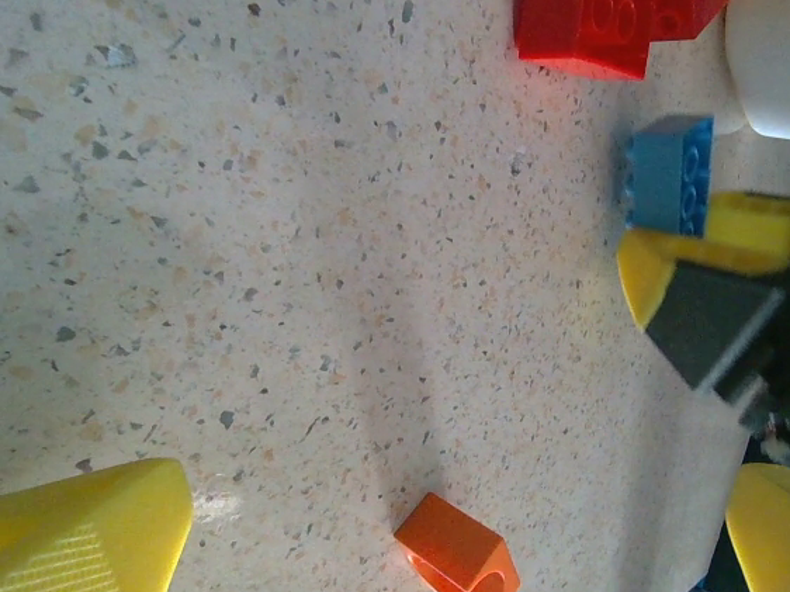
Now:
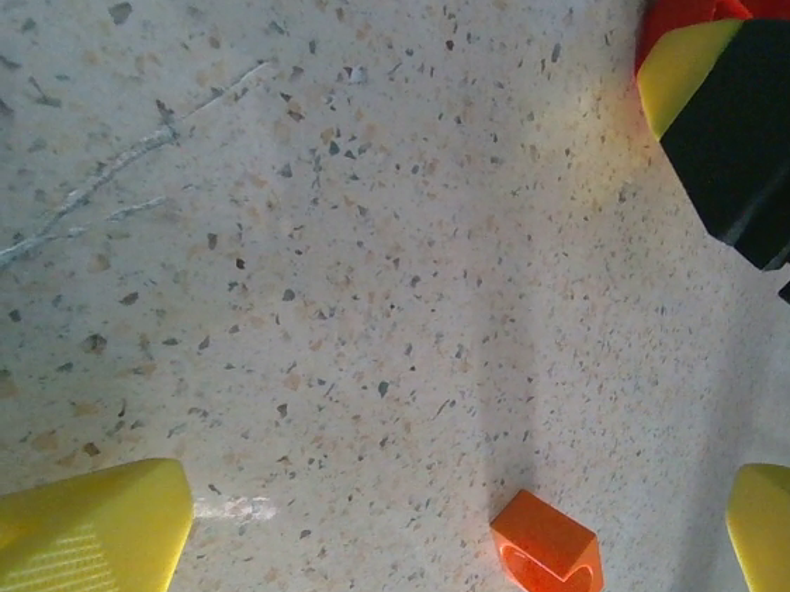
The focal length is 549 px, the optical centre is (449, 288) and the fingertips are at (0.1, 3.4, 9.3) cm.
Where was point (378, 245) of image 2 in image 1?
[190, 259]
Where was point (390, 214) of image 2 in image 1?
[200, 221]
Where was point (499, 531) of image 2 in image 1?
[404, 542]
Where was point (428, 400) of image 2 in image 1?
[291, 421]
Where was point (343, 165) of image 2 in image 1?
[119, 169]
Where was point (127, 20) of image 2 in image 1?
out of view
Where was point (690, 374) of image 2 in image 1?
[618, 344]
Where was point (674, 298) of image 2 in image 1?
[590, 270]
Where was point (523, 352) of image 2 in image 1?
[409, 351]
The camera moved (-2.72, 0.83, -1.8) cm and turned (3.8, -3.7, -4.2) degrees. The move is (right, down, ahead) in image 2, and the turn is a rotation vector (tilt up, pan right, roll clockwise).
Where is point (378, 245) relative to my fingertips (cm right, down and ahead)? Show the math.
In image 1: (190, 259)
Lens distortion: small
With the camera's turn undone = (190, 259) rotated by (-3.8, 3.7, 4.2) degrees = (234, 279)
Parallax in x = 234 − 378 = -144 px
Pixels from centre = 234 − 449 = -215 px
Depth = (focal length × move right − pixels from centre × move ahead) / parallax = (549 × (-2.72) − (-215) × (-1.8)) / (-144) = (-1493.28 − 387) / (-144) = -1880.28 / (-144) = 13.1 cm
Right of the camera = (x − centre x) × depth / focal length = (378 − 449) × 13.1 / 549 = -1.7 cm
Down from the camera = (y − centre y) × depth / focal length = (245 − 288) × 13.1 / 549 = -1.0 cm
From the fingertips = (right, down, depth) − fingertips = (-1.7, -1.0, 13.1) − (0.1, 3.4, 9.3) = (-1.8, -4.4, 3.8) cm
Between the fingers? no
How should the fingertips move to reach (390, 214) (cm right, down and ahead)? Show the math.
In image 1: (200, 221)
Lens distortion: small
With the camera's turn undone = (200, 221) rotated by (-3.8, 3.7, 4.2) degrees = (247, 243)
Parallax in x = 247 − 390 = -143 px
Pixels from centre = 247 − 449 = -202 px
Depth = (focal length × move right − pixels from centre × move ahead) / parallax = (549 × (-2.72) − (-202) × (-1.8)) / (-143) = (-1493.28 − 363.6) / (-143) = -1856.88 / (-143) = 13.0 cm
Right of the camera = (x − centre x) × depth / focal length = (390 − 449) × 13.0 / 549 = -1.4 cm
Down from the camera = (y − centre y) × depth / focal length = (214 − 288) × 13.0 / 549 = -1.8 cm
From the fingertips = (right, down, depth) − fingertips = (-1.4, -1.8, 13.0) − (0.1, 3.4, 9.3) = (-1.5, -5.2, 3.7) cm
Between the fingers? no
